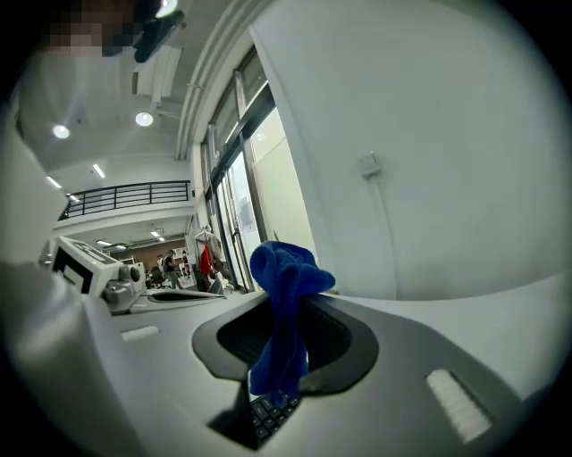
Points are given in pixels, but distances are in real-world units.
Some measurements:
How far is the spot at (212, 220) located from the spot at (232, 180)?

1.82 metres.

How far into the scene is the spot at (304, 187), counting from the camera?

0.72 metres.

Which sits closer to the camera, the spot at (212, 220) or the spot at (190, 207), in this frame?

The spot at (212, 220).

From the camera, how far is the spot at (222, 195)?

2.69 metres.

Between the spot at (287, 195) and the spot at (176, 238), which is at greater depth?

The spot at (176, 238).

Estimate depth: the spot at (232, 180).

2.23 metres.

